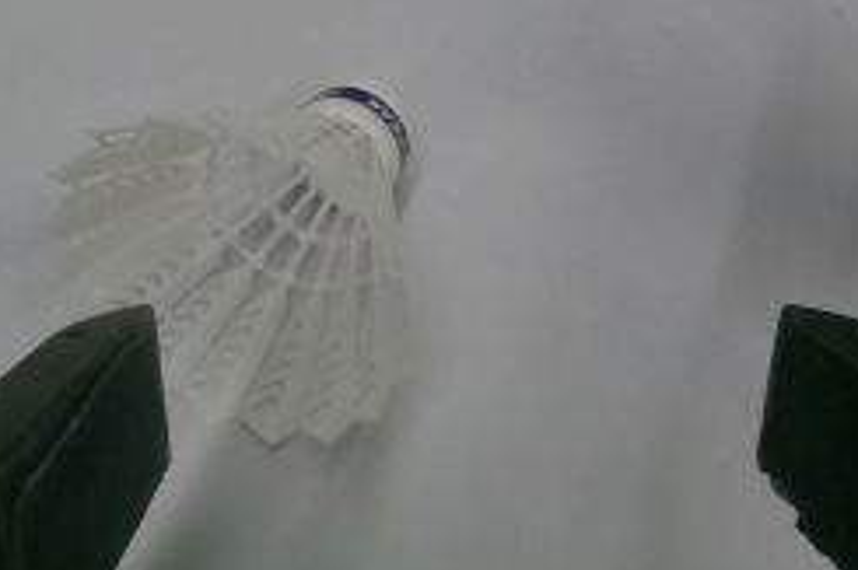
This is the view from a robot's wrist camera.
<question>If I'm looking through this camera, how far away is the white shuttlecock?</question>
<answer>about 16.8 cm</answer>
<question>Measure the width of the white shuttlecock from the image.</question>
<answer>about 6.8 cm</answer>
